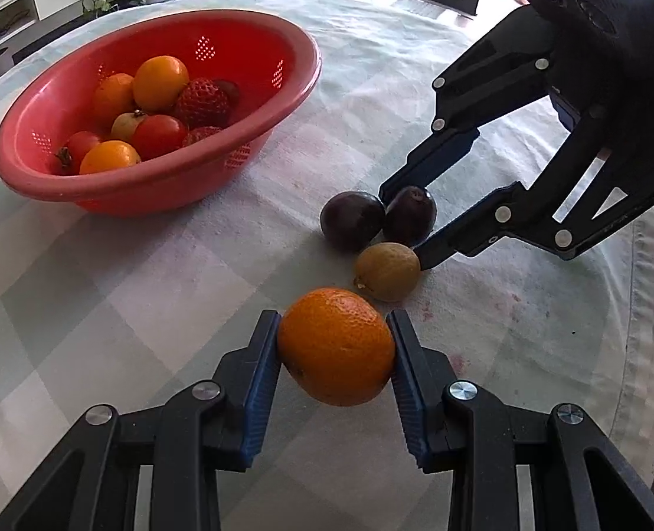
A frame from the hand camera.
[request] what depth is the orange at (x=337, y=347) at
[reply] Estimated at 97 millimetres.
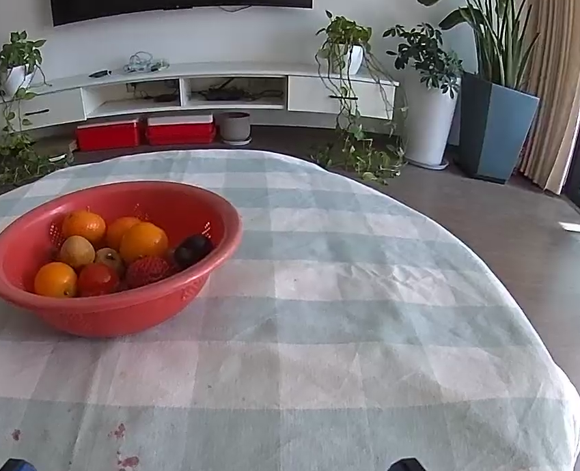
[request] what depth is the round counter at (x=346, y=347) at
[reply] Estimated at 281 millimetres.
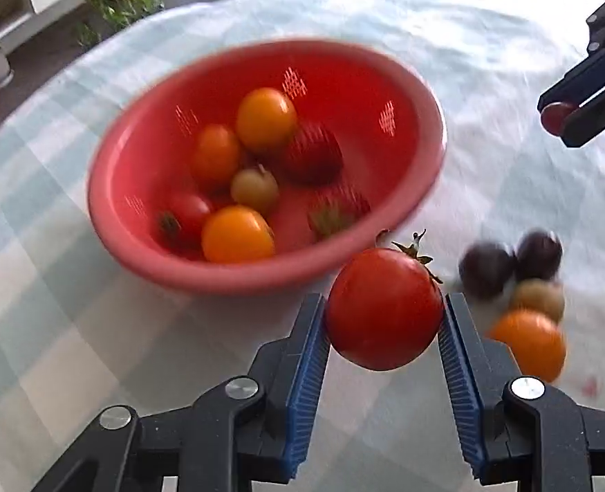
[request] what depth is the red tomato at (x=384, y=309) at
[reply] Estimated at 106 millimetres.
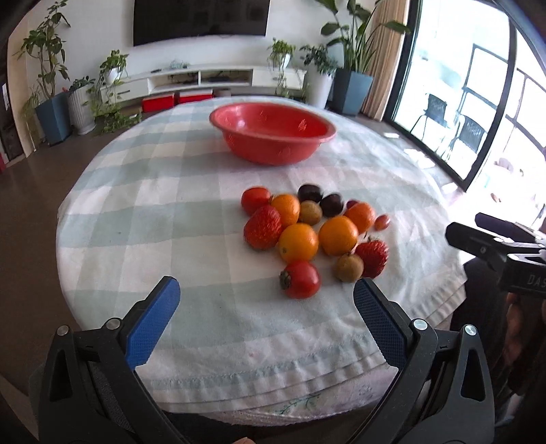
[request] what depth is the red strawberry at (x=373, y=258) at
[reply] Estimated at 201 millimetres.
